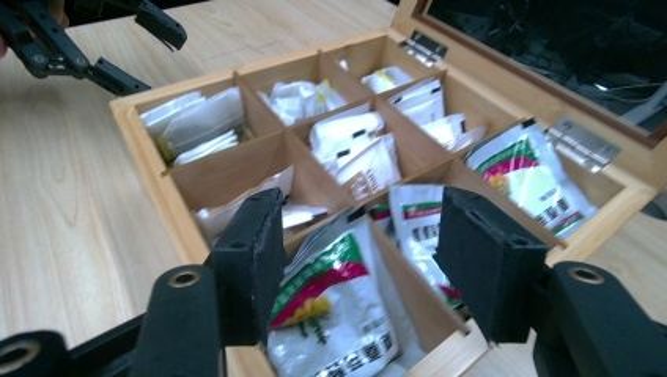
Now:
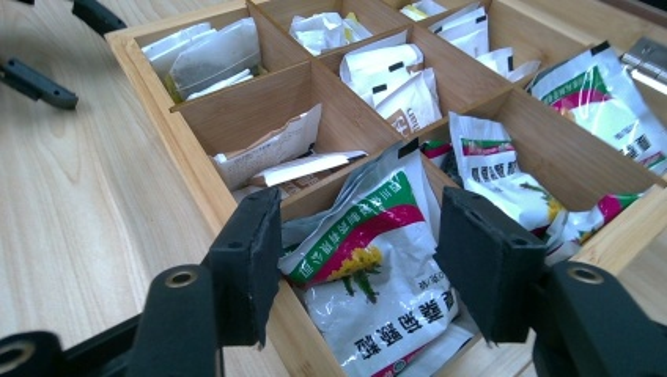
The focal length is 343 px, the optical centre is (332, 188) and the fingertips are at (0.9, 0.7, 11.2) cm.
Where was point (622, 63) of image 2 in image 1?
[547, 136]
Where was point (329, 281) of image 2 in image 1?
[284, 326]
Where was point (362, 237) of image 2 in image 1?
[314, 289]
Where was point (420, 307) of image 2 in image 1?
[363, 348]
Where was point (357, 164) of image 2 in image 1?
[314, 226]
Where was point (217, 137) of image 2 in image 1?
[202, 194]
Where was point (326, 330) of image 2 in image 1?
[280, 368]
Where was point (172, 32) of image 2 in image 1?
[168, 100]
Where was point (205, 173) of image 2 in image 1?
[188, 231]
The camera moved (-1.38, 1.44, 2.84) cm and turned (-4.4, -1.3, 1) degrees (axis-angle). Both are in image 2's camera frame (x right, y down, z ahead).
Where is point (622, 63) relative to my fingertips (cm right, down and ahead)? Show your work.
In image 1: (547, 136)
Lens distortion: small
With the camera's turn undone = (547, 136) rotated by (4.4, 1.3, -1) degrees = (560, 104)
Parallax in x = 560 - 622 = -62 px
Pixels from centre = 560 - 332 = 228 px
Depth = (focal length × move right - pixels from centre × move ahead) / parallax = (343 × (-1.38) - 228 × 2.84) / (-62) = (-473.34 - 647.52) / (-62) = -1120.86 / (-62) = 18.1 cm
Right of the camera = (x - centre x) × depth / focal length = (622 - 332) × 18.1 / 343 = 15.3 cm
Down from the camera = (y - centre y) × depth / focal length = (63 - 188) × 18.1 / 343 = -6.6 cm
From the fingertips = (right, down, depth) - fingertips = (15.3, -6.6, 18.1) - (0.9, 0.7, 11.2) = (14.4, -7.3, 6.9) cm
Between the fingers? no
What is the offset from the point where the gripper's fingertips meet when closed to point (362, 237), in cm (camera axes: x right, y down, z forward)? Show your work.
In image 1: (314, 289)
Lens distortion: small
With the camera's turn undone = (314, 289) rotated by (4.4, 1.3, -1) degrees = (324, 261)
Parallax in x = 324 - 362 = -38 px
Pixels from centre = 324 - 332 = -8 px
Depth = (focal length × move right - pixels from centre × move ahead) / parallax = (343 × (-1.38) - (-8) × 2.84) / (-38) = (-473.34 - (-22.72)) / (-38) = -450.62 / (-38) = 11.9 cm
Right of the camera = (x - centre x) × depth / focal length = (362 - 332) × 11.9 / 343 = 1.0 cm
Down from the camera = (y - centre y) × depth / focal length = (237 - 188) × 11.9 / 343 = 1.7 cm
From the fingertips = (right, down, depth) - fingertips = (1.0, 1.7, 11.9) - (0.9, 0.7, 11.2) = (0.1, 1.0, 0.7) cm
Between the fingers? maybe
